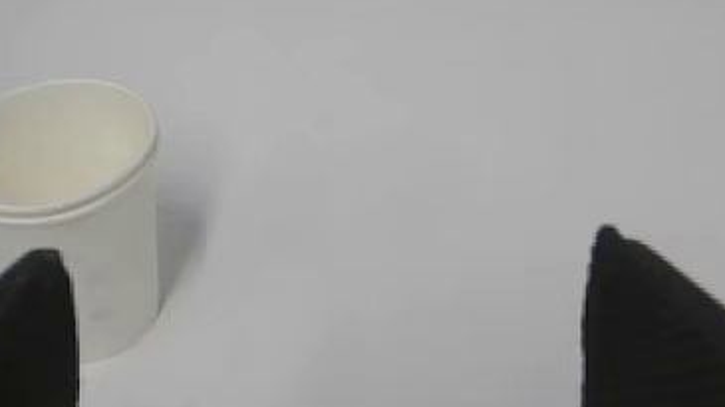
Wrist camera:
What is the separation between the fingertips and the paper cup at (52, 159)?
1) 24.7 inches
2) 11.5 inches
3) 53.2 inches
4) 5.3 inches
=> 2
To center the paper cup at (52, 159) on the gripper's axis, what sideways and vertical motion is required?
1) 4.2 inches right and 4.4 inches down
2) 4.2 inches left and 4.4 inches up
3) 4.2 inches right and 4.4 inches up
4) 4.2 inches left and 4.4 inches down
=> 4
